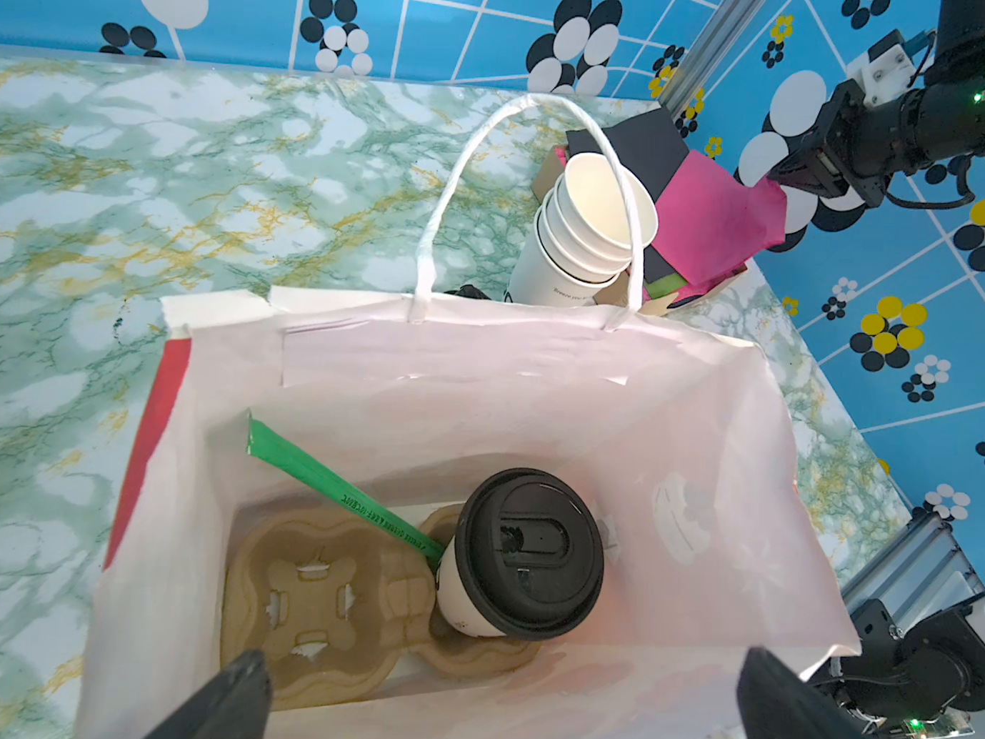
- With view-space z negative in front of the camera, would the cardboard carrier at pixel <321, 601> or the green wrapped stick at pixel <335, 490> have a z of greater magnitude? Answer the cardboard carrier at pixel <321, 601> or the green wrapped stick at pixel <335, 490>.
- The cardboard carrier
- Printing this photo line by line beginning at the top, would the cardboard carrier at pixel <321, 601> start printing later than the green wrapped stick at pixel <335, 490>?
- Yes
